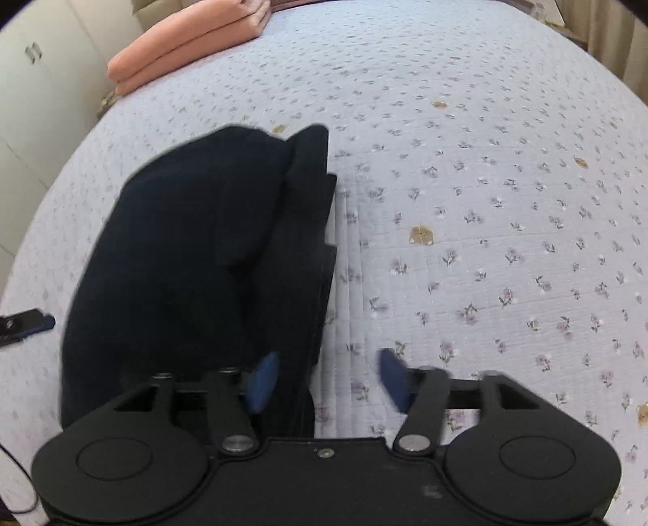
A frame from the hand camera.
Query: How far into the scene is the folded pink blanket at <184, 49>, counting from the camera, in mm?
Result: 658 millimetres.
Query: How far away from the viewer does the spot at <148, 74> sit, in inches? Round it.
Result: 28 inches.
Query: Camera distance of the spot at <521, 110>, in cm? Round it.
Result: 31 centimetres.
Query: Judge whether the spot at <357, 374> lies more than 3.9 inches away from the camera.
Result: Yes.
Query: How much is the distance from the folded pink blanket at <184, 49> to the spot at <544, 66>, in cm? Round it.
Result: 99 centimetres.
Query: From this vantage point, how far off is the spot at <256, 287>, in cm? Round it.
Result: 19 centimetres.
